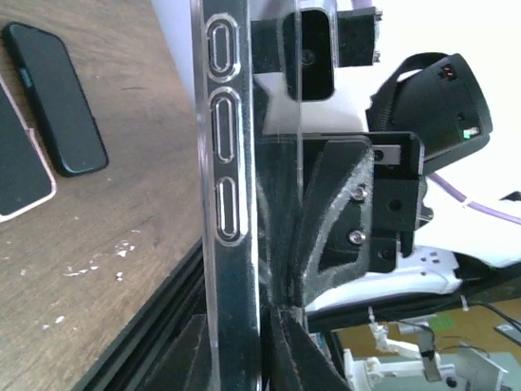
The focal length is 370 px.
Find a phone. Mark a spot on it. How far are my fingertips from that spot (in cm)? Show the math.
Where the fingertips would meet: pixel (242, 335), depth: about 9.5 cm
Phone: pixel (39, 53), depth: about 36.2 cm
Forward = object depth - fingertip depth = 36.2 - 9.5 = 26.7 cm
Right of the fingertips: about -19.8 cm
Down from the fingertips: about -17.8 cm
Straight-line distance = sqrt(forward^2 + right^2 + down^2) = sqrt(26.7^2 + (-19.8)^2 + (-17.8)^2) = 37.7 cm
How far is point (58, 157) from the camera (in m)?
0.35
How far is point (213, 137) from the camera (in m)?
0.07
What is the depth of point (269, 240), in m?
0.10
